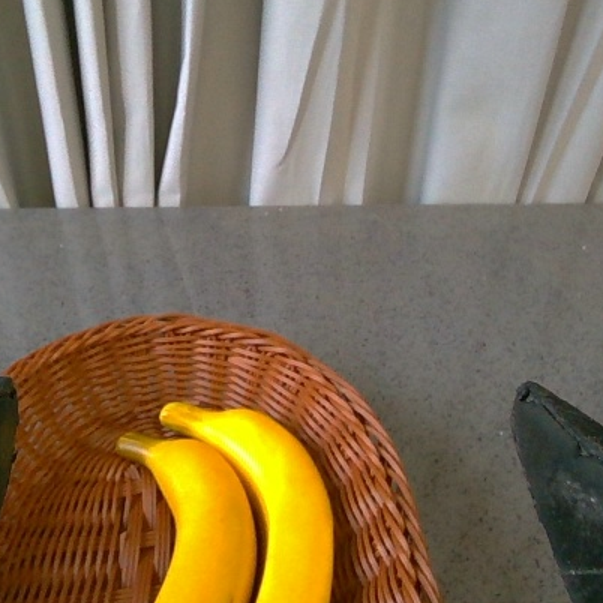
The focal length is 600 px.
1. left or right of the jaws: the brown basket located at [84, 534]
The answer is left.
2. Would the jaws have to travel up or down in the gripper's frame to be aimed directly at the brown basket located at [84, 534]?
You'd move down.
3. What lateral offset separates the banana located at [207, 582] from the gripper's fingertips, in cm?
It's 1 cm left.
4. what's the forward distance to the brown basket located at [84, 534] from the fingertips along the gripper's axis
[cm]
12 cm forward.
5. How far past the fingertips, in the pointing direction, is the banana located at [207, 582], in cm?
Approximately 7 cm.
